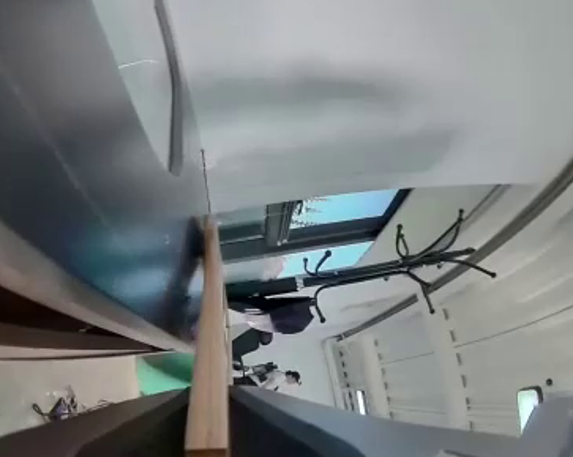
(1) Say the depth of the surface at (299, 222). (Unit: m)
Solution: ~1.55 m
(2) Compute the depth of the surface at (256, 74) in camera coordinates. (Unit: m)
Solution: ~0.45 m
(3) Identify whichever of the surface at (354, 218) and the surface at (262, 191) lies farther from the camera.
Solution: the surface at (354, 218)
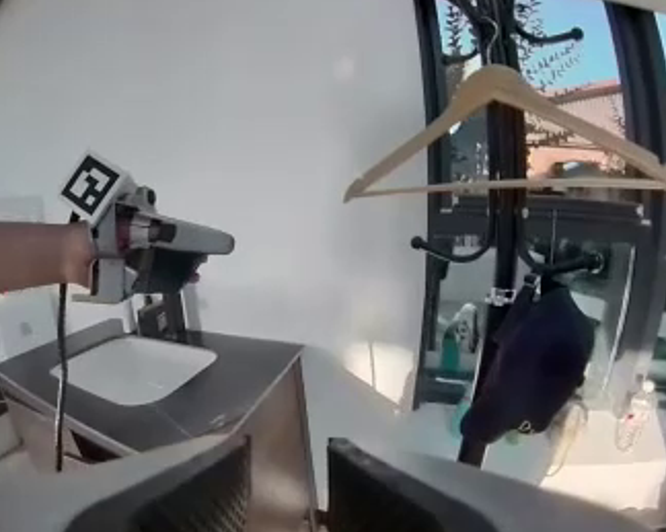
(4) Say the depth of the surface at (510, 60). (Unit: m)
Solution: ~0.36 m
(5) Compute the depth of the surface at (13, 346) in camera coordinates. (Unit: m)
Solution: ~0.90 m
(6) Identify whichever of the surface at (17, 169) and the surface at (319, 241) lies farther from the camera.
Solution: the surface at (17, 169)
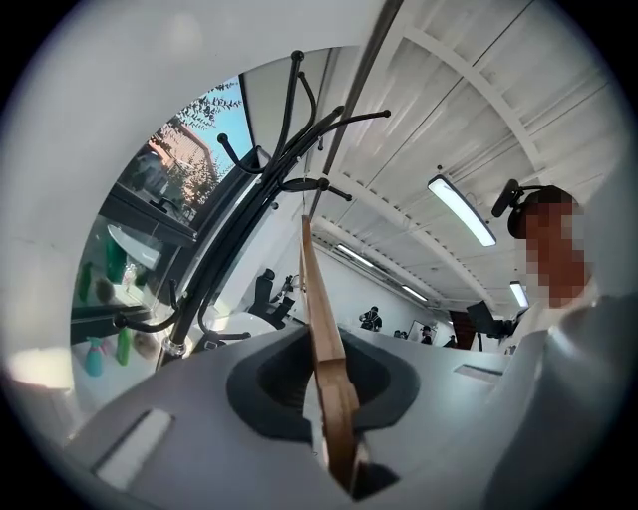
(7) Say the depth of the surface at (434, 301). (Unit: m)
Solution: ~4.05 m
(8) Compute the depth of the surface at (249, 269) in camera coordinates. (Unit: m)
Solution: ~1.69 m
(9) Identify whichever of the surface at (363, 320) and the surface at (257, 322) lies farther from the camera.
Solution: the surface at (363, 320)
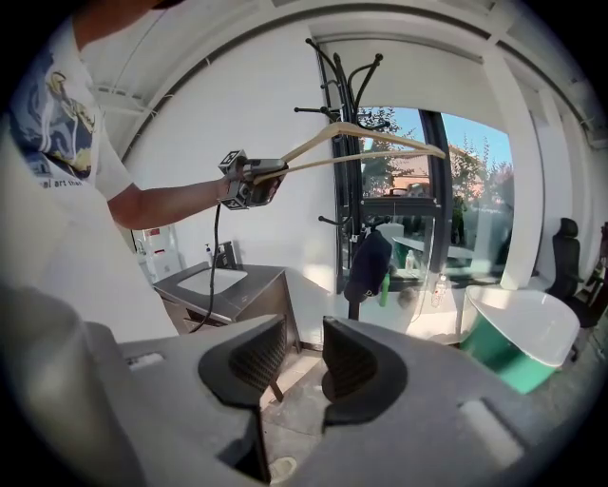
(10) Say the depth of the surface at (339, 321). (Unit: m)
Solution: ~0.09 m
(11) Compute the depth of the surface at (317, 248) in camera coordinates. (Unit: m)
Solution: ~0.78 m
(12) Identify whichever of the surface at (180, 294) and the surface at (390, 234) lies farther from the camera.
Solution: the surface at (390, 234)
